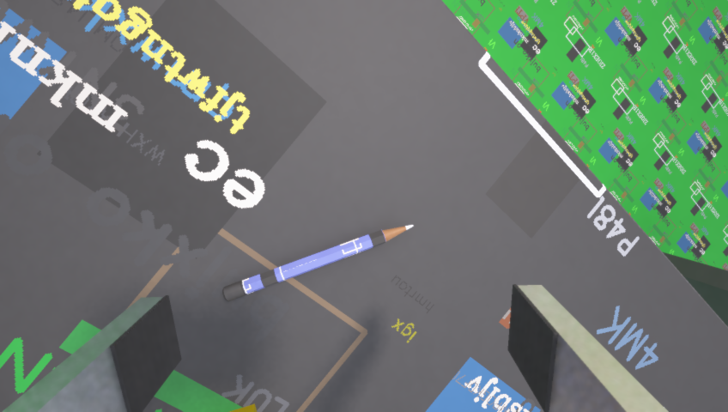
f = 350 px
fingertip-to-pencil at 310,263 lateral offset = 2.2 cm left
wrist-cam fingertip alignment to pixel 483,404 = 8.5 cm right; 12.6 cm down
fingertip-to-pixel 424,87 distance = 13.4 cm
wrist-cam fingertip alignment to pixel 107,174 = 11.2 cm left; 3.3 cm up
camera-to-pencil at 310,263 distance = 18.3 cm
